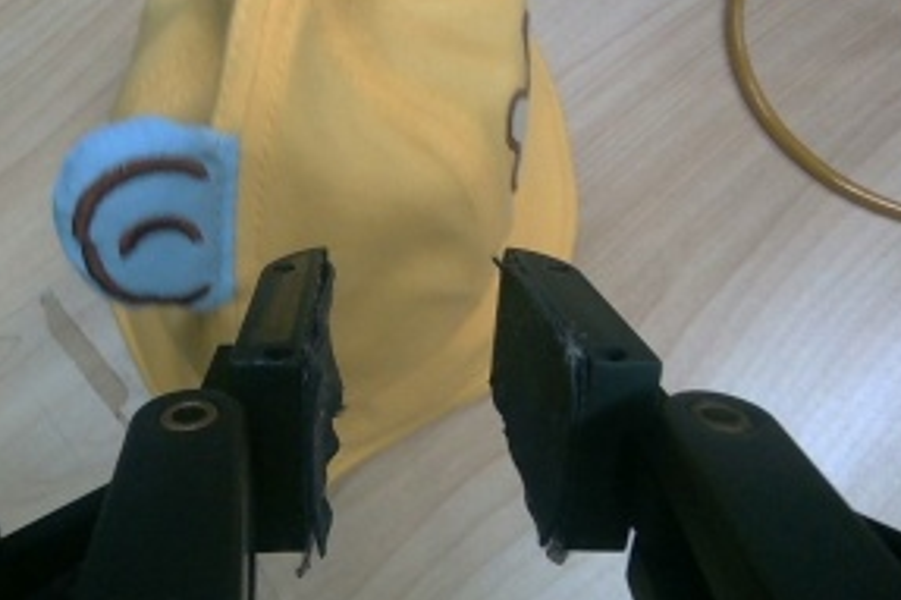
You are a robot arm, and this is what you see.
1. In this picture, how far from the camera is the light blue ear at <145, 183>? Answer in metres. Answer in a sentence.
The light blue ear at <145, 183> is at a depth of 0.136m.
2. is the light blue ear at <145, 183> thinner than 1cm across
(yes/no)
no
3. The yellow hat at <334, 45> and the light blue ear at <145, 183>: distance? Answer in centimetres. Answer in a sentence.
The light blue ear at <145, 183> lies at a distance from the yellow hat at <334, 45> of about 5.1cm.
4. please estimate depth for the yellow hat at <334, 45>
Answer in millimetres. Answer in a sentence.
The depth of the yellow hat at <334, 45> is 150mm.
